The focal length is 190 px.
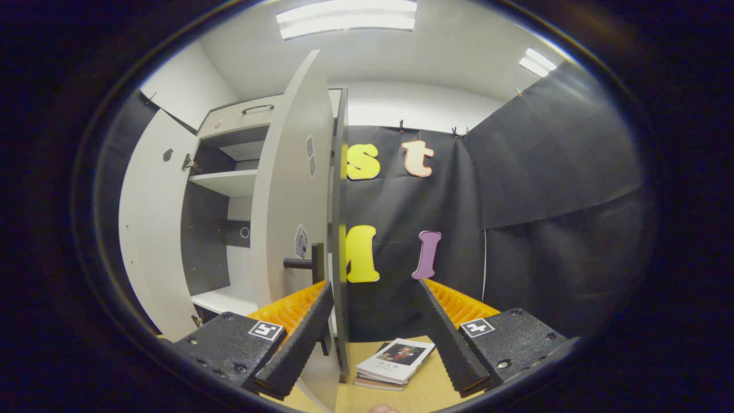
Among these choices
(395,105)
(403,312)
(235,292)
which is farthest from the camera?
(395,105)

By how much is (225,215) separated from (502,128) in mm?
1395

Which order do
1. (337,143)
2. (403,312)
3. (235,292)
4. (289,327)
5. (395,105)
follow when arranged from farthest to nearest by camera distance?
(395,105)
(403,312)
(235,292)
(337,143)
(289,327)

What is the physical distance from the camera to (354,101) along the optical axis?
1150 mm

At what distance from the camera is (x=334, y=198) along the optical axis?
1.204 ft

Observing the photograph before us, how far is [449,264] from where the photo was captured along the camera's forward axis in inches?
33.01

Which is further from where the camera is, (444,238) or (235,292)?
(444,238)

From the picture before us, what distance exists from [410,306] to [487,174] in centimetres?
88.6

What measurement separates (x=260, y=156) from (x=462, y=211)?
0.988 metres

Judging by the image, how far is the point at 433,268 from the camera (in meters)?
0.839

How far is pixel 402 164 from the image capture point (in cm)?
92.6

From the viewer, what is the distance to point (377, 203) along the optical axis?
87.0cm

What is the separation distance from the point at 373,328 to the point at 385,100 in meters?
1.704

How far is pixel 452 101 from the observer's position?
3.995ft

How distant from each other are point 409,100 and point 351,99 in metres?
0.452

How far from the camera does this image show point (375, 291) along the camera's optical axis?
0.813 meters

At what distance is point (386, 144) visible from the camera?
0.969 meters

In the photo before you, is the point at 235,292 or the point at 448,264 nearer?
the point at 235,292

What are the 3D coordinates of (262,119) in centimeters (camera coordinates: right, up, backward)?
(-29.5, 28.7, -39.0)

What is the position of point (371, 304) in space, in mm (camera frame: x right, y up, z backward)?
(15, -528, -808)

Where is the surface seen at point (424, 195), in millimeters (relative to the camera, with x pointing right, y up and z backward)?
(282, 85, -888)

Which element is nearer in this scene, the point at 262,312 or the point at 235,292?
the point at 262,312

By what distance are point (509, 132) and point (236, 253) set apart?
4.624 feet
